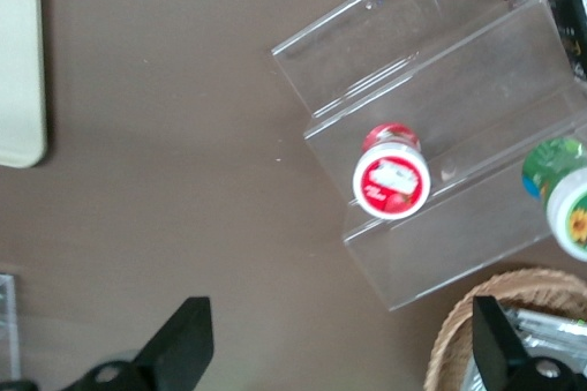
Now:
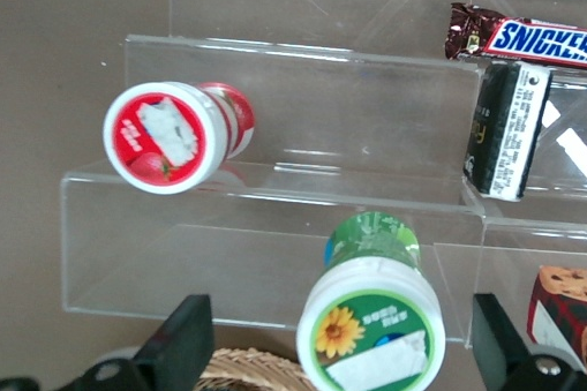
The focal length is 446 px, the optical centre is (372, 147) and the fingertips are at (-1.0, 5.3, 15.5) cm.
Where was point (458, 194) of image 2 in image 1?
[582, 94]
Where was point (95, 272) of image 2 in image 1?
[393, 281]
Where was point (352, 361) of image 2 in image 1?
out of view
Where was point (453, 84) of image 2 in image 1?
[528, 19]
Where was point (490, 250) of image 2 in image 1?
out of view
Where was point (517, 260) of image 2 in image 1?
out of view
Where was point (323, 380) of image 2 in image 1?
out of view
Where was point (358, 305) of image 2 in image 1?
[584, 204]
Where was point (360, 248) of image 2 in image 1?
[557, 172]
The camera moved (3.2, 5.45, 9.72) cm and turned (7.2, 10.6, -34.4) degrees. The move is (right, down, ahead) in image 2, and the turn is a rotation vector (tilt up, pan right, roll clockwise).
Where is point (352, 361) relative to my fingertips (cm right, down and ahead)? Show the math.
In image 1: out of view, so can't triangulate
Depth by eye ≈ 16.2 cm
Right of the camera = (x − centre x) × depth / focal length = (352 − 372) × 16.2 / 446 = -0.7 cm
Down from the camera = (y − centre y) × depth / focal length = (361 − 147) × 16.2 / 446 = 7.8 cm
From the fingertips = (right, down, depth) − fingertips = (-0.7, 7.8, 16.2) − (-1.0, 5.3, 15.5) = (0.3, 2.5, 0.7) cm
Between the fingers? no
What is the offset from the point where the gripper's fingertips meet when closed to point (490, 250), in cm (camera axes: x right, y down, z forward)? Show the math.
In image 1: out of view, so can't triangulate
Depth by eye ≈ 24.8 cm
Right of the camera = (x − centre x) × depth / focal length = (490 − 372) × 24.8 / 446 = 6.6 cm
Down from the camera = (y − centre y) × depth / focal length = (250 − 147) × 24.8 / 446 = 5.7 cm
From the fingertips = (right, down, depth) − fingertips = (6.6, 5.7, 24.8) − (-1.0, 5.3, 15.5) = (7.6, 0.4, 9.3) cm
Between the fingers? no
